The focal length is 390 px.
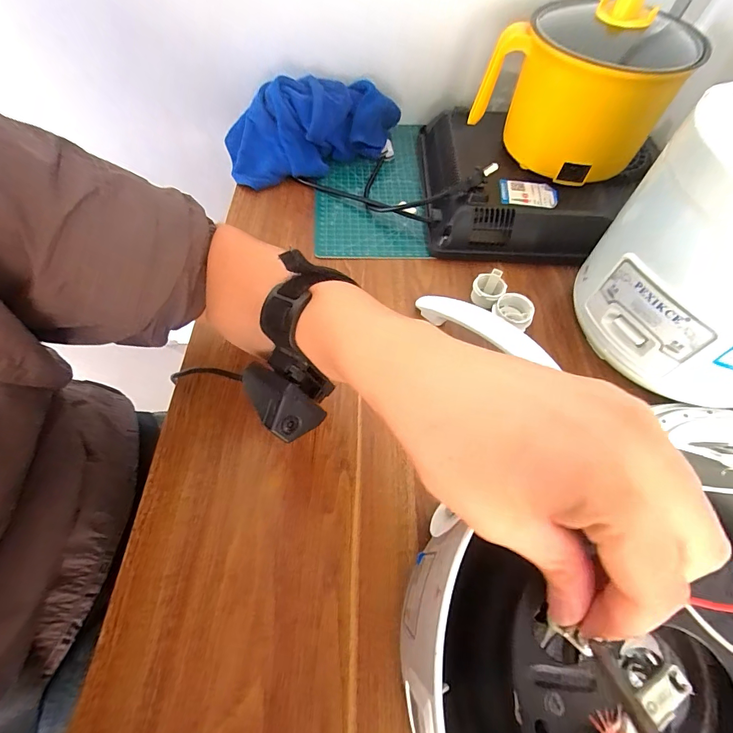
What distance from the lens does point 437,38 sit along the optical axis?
504 mm

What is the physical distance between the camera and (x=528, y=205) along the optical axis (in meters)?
0.449

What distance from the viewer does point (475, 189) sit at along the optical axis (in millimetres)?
447

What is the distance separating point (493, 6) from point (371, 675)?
2.101 feet

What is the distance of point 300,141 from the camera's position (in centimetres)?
52.0

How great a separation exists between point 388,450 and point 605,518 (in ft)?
0.752

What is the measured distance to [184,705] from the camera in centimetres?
25.1

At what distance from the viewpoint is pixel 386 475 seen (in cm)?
33.5

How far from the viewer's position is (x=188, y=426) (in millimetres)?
349

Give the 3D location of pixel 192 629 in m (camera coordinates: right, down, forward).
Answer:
(-0.121, 0.184, 0.272)

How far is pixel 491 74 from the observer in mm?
417

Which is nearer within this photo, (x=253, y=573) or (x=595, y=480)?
(x=595, y=480)

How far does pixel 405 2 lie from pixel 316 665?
1.974ft

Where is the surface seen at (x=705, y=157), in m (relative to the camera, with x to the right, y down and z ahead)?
(0.235, -0.145, 0.278)

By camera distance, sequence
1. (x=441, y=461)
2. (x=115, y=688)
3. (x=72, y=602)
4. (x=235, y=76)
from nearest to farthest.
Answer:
(x=441, y=461)
(x=115, y=688)
(x=72, y=602)
(x=235, y=76)

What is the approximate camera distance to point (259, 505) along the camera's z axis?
0.318 meters

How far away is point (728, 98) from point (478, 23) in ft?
1.012

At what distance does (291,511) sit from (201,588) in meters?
0.082

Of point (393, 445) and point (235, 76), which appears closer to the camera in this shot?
point (393, 445)

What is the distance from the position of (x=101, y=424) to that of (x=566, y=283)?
540 mm

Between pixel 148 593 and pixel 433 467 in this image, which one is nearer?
pixel 433 467

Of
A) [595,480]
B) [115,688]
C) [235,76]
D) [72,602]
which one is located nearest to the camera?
[595,480]

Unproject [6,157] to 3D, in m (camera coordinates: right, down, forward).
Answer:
(-0.185, -0.107, 0.198)
